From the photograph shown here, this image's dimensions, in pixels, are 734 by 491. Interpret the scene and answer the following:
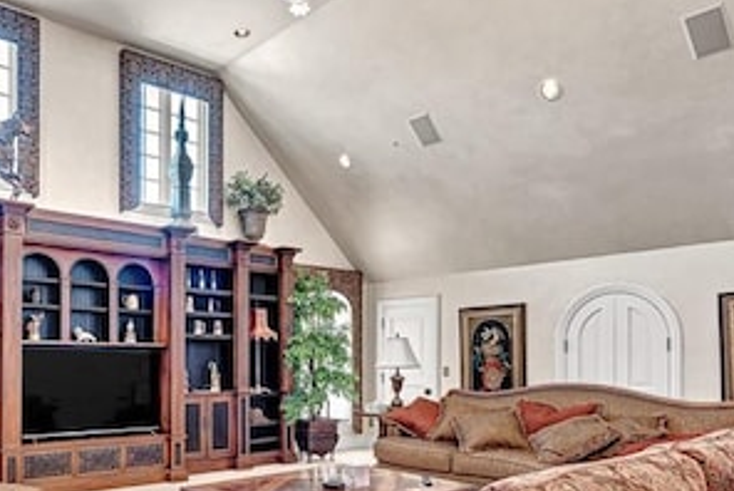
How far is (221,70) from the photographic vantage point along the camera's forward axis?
25.7ft

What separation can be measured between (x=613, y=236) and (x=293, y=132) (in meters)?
3.47

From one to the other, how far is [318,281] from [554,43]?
11.1 feet

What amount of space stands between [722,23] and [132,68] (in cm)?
502

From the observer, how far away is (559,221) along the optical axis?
24.4 feet

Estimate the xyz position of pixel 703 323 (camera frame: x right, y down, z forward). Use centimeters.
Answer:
(296, 78, 693)

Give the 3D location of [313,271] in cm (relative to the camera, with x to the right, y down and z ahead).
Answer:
(-72, 35, 867)

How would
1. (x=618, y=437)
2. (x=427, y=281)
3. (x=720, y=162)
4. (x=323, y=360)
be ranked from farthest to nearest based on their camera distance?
1. (x=427, y=281)
2. (x=323, y=360)
3. (x=720, y=162)
4. (x=618, y=437)

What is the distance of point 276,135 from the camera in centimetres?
820

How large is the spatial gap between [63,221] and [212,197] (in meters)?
2.06

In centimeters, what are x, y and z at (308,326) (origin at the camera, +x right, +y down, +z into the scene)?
(-71, 95, 785)

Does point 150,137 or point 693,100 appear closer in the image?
point 693,100

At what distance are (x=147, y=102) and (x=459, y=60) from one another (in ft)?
10.5

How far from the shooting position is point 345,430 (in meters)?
8.82

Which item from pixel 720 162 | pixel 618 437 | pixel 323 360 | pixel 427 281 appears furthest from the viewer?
pixel 427 281

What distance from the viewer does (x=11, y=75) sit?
6.17 m

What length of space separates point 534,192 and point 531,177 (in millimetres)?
200

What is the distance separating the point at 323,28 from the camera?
6.74 metres

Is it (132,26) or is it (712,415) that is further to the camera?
(132,26)

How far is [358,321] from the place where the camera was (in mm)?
9185

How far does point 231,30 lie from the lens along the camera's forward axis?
22.7ft

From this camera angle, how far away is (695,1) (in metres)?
5.45

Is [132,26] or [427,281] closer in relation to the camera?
[132,26]
